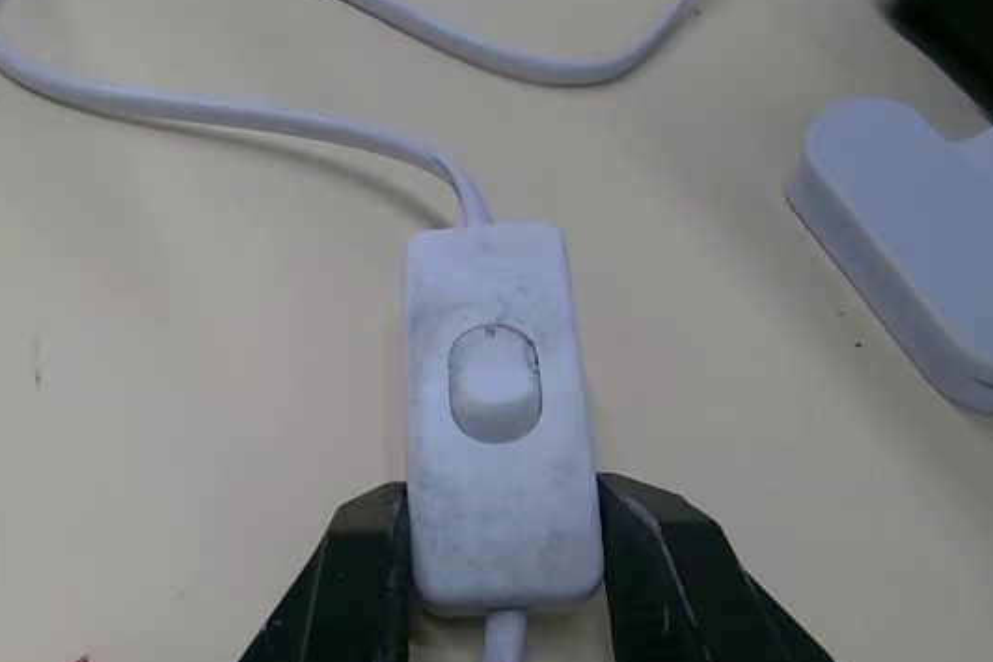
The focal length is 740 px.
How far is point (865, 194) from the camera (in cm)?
13.5
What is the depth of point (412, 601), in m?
0.091
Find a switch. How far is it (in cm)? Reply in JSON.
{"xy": [494, 439], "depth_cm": 9.1}
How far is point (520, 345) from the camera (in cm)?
9.5
